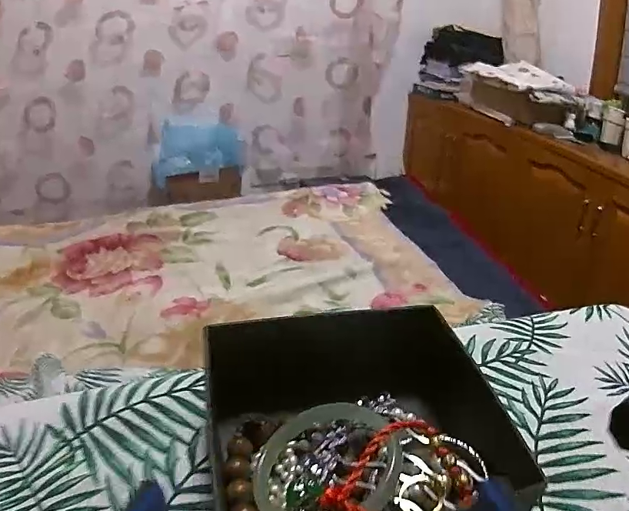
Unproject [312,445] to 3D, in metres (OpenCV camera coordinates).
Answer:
(-0.001, 0.092, 0.218)

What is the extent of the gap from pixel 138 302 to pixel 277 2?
1491mm

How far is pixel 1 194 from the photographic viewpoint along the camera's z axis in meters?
1.67

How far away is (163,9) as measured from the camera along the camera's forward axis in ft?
5.44

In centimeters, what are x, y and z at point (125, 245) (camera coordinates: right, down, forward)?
(-45.5, -3.8, 108.8)

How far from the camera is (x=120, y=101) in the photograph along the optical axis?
1.75m

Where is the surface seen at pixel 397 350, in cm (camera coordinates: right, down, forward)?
(4.7, 5.2, 25.9)

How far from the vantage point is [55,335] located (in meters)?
0.77

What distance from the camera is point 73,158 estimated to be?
1755 millimetres

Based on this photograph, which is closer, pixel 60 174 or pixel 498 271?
pixel 498 271

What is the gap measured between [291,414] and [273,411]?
0.01 metres

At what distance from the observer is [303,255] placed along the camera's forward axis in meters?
1.07

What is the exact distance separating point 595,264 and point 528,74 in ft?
2.64

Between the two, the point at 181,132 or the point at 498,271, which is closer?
the point at 498,271

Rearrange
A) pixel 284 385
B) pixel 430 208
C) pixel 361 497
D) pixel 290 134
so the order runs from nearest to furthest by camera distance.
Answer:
pixel 361 497
pixel 284 385
pixel 430 208
pixel 290 134

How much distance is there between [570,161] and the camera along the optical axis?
1355mm

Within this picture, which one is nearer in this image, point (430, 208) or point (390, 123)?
point (430, 208)

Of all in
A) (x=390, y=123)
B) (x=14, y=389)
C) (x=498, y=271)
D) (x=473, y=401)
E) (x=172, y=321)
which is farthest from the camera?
(x=390, y=123)

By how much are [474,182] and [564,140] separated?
0.45m

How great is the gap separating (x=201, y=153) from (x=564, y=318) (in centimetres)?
173.0

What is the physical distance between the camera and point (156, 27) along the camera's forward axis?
1680 millimetres

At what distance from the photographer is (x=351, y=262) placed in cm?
103.7

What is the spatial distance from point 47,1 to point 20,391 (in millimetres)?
1601
